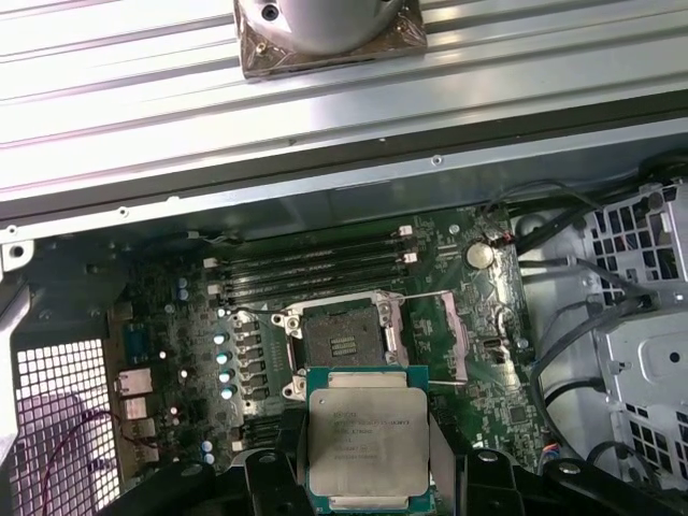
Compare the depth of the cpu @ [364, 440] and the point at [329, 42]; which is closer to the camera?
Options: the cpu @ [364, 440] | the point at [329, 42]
the cpu @ [364, 440]
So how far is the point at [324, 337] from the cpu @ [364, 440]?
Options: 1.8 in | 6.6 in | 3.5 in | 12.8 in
6.6 in
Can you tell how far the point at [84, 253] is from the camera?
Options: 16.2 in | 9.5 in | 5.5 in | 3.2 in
9.5 in
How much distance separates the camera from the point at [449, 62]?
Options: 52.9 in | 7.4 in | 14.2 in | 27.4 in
14.2 in
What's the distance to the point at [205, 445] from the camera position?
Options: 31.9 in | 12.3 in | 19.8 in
12.3 in
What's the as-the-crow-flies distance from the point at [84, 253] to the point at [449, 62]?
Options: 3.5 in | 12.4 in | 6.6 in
12.4 in
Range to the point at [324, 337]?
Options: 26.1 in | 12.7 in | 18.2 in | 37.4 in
12.7 in
